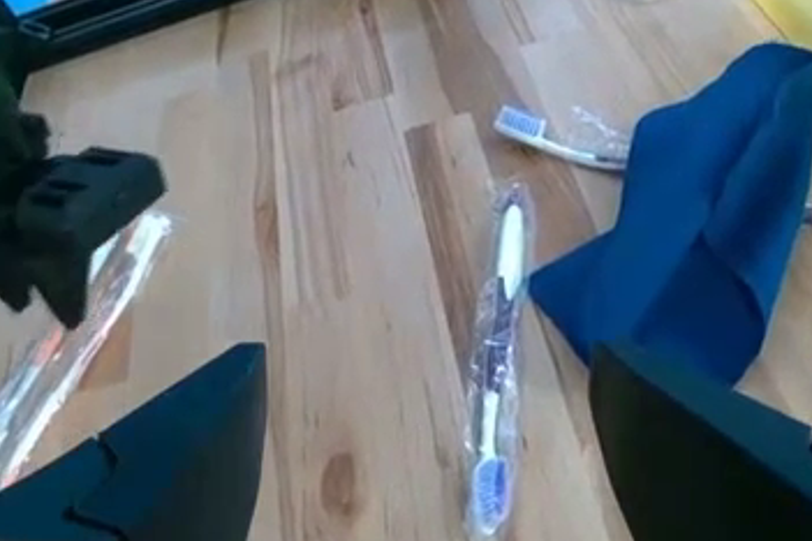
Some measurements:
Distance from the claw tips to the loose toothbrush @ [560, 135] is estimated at 358 mm.
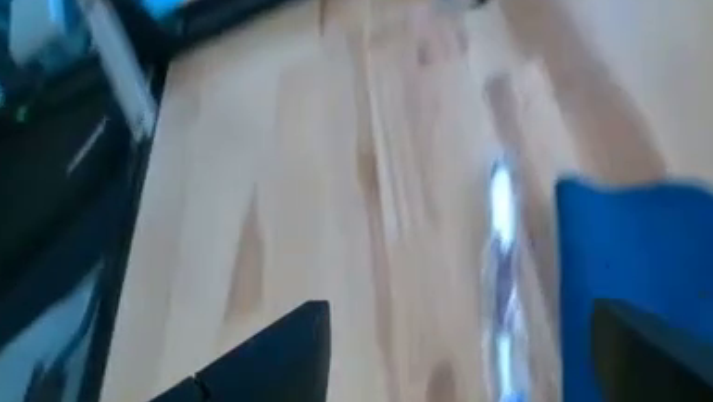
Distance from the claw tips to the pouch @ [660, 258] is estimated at 233 mm.
